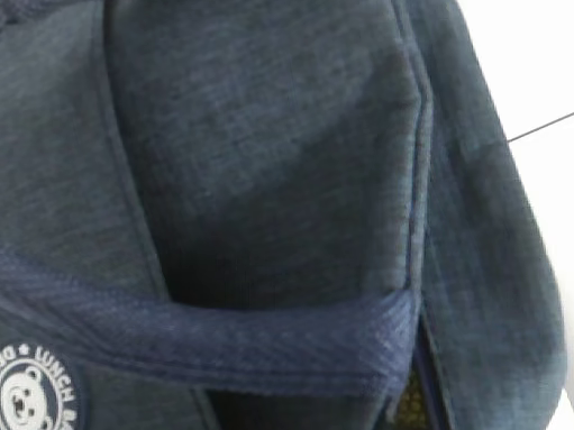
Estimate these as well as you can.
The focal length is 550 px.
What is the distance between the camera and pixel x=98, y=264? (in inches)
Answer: 5.3 in
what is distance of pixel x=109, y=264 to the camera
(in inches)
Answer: 5.2 in
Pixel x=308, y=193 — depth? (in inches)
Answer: 4.8 in
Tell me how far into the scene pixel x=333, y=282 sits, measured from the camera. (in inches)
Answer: 4.8 in
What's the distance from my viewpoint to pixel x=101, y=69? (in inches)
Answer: 5.3 in
